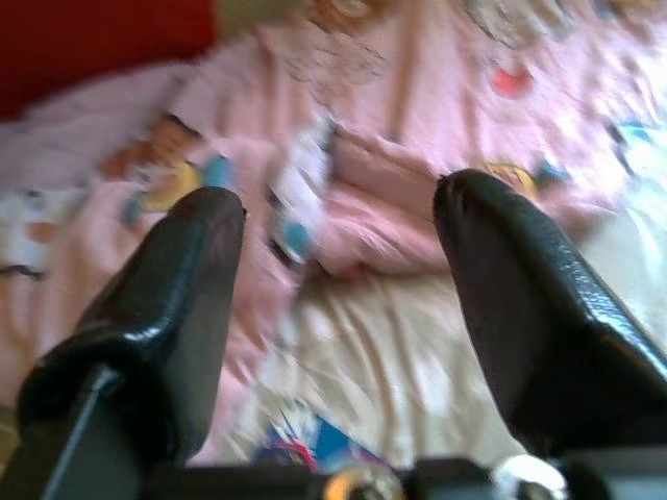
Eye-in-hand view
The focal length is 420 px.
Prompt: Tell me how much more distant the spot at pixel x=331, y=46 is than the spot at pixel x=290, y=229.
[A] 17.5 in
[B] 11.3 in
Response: [B]

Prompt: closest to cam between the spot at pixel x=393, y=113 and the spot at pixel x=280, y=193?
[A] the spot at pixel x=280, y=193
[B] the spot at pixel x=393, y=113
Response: [A]

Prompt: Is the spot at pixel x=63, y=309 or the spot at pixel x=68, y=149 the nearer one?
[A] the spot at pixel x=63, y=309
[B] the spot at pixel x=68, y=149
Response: [A]

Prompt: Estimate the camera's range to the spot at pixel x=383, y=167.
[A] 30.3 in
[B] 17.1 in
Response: [B]

